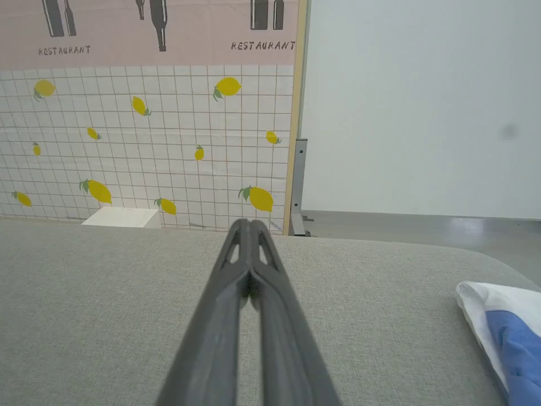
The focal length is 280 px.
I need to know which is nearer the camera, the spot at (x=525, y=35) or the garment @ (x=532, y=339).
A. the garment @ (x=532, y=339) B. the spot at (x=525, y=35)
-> A
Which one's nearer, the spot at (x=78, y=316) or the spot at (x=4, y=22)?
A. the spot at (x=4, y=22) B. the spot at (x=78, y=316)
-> B
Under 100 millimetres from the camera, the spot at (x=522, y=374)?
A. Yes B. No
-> B
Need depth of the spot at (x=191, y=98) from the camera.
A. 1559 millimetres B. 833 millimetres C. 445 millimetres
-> B
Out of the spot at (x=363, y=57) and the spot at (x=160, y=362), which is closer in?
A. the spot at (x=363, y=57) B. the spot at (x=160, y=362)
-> B
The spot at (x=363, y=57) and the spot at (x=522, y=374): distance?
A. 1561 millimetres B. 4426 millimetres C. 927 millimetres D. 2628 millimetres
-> C
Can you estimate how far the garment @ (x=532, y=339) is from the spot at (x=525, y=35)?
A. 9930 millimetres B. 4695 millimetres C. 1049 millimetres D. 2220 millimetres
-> C
